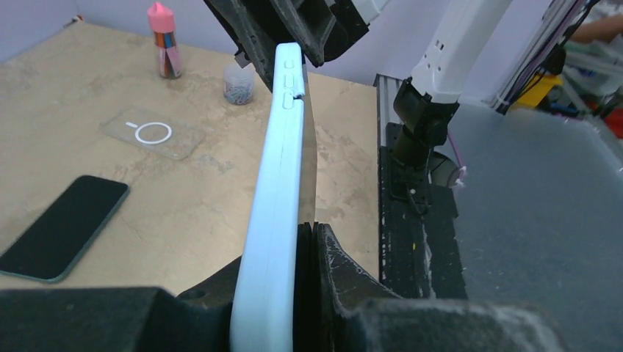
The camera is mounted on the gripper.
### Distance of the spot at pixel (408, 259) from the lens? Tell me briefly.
The depth is 42.8 centimeters.

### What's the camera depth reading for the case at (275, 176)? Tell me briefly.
Depth: 8.0 centimeters.

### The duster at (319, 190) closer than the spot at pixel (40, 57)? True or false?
I can't find the duster in this picture.

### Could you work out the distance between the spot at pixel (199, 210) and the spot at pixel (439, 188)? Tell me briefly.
38.2 centimeters

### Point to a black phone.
(62, 227)

